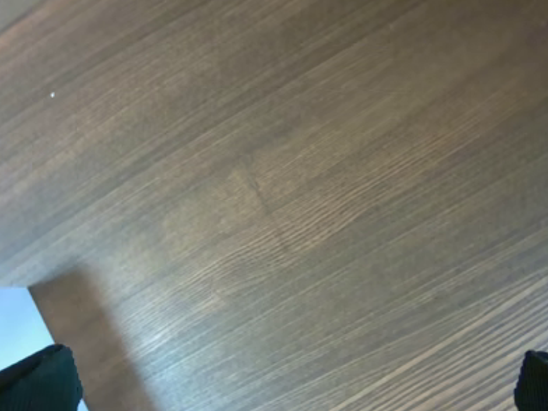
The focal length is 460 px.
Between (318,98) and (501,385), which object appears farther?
(318,98)

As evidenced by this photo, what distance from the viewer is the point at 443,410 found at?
34.7 cm

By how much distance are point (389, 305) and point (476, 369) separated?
0.082 m

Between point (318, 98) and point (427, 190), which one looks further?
point (318, 98)

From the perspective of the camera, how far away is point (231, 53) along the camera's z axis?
442 millimetres

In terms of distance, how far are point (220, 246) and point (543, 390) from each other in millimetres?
342

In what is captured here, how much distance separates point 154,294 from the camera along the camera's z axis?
41.6 centimetres

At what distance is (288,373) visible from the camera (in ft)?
1.239

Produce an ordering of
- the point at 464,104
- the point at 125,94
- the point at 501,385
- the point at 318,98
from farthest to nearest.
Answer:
the point at 125,94 > the point at 318,98 > the point at 464,104 > the point at 501,385

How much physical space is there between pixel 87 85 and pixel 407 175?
13.05 inches

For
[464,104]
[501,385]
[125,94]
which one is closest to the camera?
[501,385]

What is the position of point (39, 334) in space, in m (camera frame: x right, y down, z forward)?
(-0.208, 0.115, 0.414)

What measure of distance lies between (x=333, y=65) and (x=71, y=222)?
29.1cm

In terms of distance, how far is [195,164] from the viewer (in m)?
0.430

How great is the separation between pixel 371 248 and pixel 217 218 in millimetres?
140

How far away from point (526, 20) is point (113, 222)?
1.370ft

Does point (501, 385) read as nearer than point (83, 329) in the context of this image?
Yes

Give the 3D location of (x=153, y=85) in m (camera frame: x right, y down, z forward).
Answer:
(-0.119, -0.118, 0.455)

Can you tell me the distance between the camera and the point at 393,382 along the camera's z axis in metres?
0.359

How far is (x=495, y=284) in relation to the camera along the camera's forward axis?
0.354 m

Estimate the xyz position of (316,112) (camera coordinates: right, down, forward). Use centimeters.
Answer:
(4.0, -8.5, 41.3)

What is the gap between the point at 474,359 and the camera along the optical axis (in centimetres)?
34.8

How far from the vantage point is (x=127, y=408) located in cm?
40.2
